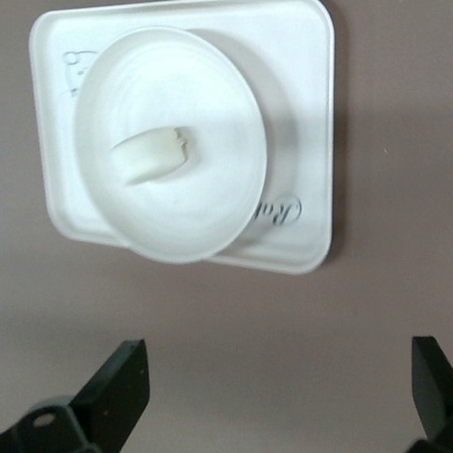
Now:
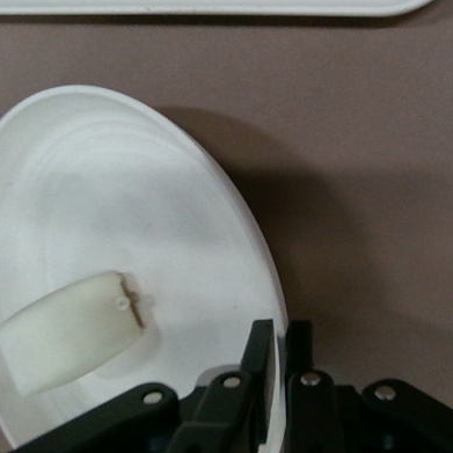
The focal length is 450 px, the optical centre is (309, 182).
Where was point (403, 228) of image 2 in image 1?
[315, 353]
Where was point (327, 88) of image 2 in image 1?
[276, 290]
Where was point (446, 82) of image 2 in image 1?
[326, 293]
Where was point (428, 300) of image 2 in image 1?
[328, 385]
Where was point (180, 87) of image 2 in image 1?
[208, 282]
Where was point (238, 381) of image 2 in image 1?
on the gripper
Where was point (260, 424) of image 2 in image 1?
on the gripper
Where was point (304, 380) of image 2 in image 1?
on the gripper
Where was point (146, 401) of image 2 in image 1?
on the gripper
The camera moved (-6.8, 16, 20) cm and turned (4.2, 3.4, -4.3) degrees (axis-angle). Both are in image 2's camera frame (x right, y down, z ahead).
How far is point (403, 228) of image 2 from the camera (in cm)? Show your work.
In image 1: (315, 353)
Lens distortion: small
With the camera's turn undone = (315, 353) rotated by (-4.2, -3.4, 4.3) degrees = (274, 391)
Shift in y = 391 − 228 = 163 px
Pixels from centre = 391 − 182 = 209 px
Depth = (focal length × move down − pixels from centre × move ahead) / shift = (450 × 16 − 209 × 20) / 163 = (7200 − 4180) / 163 = 3020 / 163 = 18.5 cm
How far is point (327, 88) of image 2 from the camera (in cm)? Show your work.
In image 1: (276, 290)
Lens distortion: small
With the camera's turn undone = (276, 290) rotated by (-4.2, -3.4, 4.3) degrees = (239, 323)
Shift in y = 323 − 88 = 235 px
Pixels from centre = 323 − 182 = 141 px
Depth = (focal length × move down − pixels from centre × move ahead) / shift = (450 × 16 − 141 × 20) / 235 = (7200 − 2820) / 235 = 4380 / 235 = 18.6 cm
